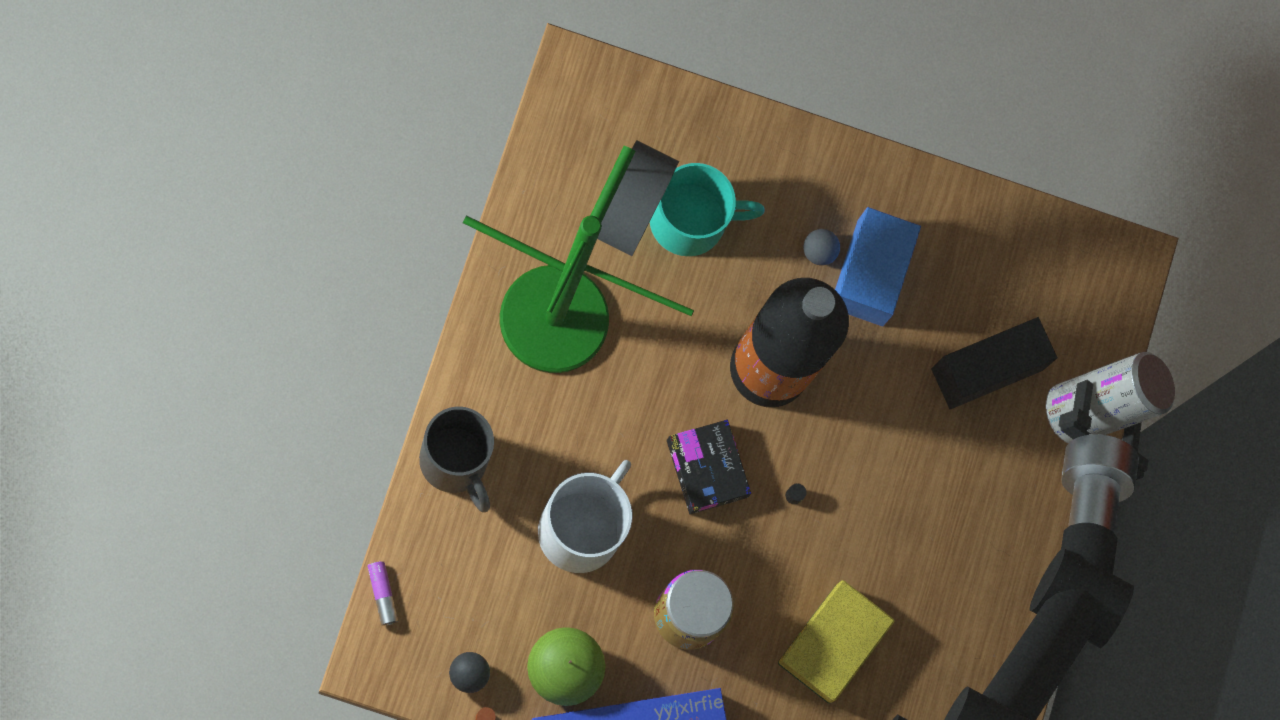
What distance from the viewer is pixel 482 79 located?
14.020 ft

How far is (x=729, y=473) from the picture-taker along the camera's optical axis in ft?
10.55

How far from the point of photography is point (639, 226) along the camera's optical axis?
297.9cm

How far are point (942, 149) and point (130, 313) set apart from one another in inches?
46.27

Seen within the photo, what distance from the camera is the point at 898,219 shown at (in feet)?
10.71

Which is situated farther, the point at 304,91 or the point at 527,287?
the point at 304,91

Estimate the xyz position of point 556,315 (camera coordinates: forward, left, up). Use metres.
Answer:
(3.191, 0.088, 0.047)

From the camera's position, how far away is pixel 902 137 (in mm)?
4328

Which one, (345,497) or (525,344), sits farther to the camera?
(345,497)

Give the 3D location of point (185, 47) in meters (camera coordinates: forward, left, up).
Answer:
(4.232, 0.638, 0.439)

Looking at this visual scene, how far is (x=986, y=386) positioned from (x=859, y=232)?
0.21 meters

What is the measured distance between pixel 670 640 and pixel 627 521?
14.8cm

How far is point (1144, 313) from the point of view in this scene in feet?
10.95

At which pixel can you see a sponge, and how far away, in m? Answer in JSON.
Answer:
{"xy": [836, 642], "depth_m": 3.184}

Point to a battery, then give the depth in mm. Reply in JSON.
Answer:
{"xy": [382, 593], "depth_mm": 3154}

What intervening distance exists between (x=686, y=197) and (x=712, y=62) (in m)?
1.05

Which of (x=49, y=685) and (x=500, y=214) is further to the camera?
(x=49, y=685)

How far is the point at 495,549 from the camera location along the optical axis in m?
3.20

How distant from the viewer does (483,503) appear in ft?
10.25
